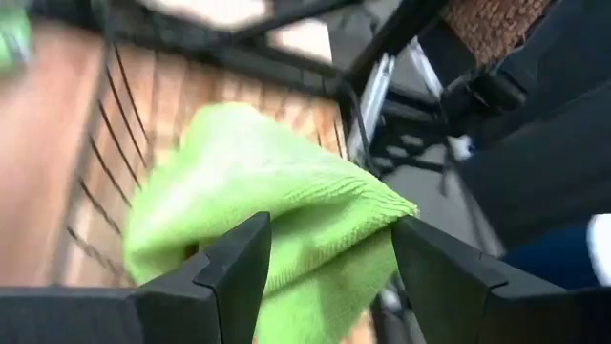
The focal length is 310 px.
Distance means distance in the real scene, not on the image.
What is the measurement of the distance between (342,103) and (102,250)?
373 mm

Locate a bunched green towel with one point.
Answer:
(258,182)

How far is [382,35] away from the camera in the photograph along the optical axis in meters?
0.404

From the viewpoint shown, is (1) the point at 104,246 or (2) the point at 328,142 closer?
(1) the point at 104,246

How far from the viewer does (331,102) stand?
0.492 m

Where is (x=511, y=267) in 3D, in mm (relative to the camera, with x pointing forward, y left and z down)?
(68, -45, 21)

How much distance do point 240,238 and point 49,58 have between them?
38.4 cm

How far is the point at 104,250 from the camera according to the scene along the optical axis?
271 millimetres

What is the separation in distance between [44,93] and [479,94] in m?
0.594

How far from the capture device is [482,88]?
0.509 meters

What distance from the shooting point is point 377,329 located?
0.342 m

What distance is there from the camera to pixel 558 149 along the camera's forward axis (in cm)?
143.7

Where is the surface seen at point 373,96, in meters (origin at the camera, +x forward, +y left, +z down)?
(0.428, -0.092, -0.109)

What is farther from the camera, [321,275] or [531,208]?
[531,208]

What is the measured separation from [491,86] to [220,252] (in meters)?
0.554

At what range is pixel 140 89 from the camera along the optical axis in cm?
35.9

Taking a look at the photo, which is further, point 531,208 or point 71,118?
point 531,208

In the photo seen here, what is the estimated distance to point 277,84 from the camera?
454mm
